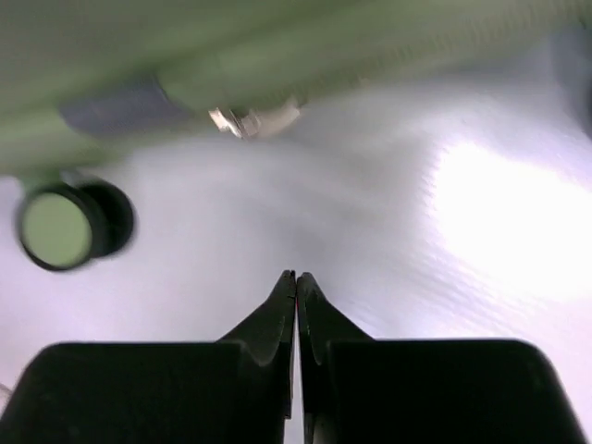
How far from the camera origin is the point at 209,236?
0.242 m

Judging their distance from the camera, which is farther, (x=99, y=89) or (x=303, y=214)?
(x=303, y=214)

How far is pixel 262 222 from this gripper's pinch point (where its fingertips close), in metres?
0.089

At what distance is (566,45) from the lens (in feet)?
0.581

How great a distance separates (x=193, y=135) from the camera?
235 millimetres

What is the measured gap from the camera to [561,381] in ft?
0.651

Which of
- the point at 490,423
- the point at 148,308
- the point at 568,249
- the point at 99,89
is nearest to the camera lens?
the point at 490,423

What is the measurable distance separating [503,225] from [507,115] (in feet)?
0.190

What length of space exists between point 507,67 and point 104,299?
30.2cm

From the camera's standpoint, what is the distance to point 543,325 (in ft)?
0.648

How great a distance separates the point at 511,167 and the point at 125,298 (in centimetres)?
26.6

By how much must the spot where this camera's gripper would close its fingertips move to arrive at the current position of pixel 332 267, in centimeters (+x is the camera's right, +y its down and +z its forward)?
(2.1, 0.4, 7.5)

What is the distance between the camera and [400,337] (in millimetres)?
219

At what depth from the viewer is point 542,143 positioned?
0.609 feet

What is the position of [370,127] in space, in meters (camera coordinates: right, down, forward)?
(0.038, -0.056, 0.206)

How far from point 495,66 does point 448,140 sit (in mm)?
43

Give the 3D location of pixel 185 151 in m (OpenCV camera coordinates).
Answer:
(-0.077, -0.049, 0.238)

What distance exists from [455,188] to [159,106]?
16.2cm

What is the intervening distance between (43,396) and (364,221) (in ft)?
0.635

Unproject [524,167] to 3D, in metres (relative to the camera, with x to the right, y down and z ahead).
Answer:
(0.116, -0.031, 0.189)

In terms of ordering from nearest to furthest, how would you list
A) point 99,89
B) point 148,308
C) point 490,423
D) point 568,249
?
point 490,423 → point 99,89 → point 568,249 → point 148,308

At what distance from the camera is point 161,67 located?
82 millimetres

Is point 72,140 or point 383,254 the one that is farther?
point 383,254

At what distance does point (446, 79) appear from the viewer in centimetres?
19.3

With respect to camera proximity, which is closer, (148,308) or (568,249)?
(568,249)

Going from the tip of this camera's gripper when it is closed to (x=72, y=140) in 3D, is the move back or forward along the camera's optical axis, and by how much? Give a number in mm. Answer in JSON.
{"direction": "back", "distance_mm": 44}

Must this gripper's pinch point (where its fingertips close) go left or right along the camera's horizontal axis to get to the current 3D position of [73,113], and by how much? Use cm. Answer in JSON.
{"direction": "left", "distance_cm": 5.6}
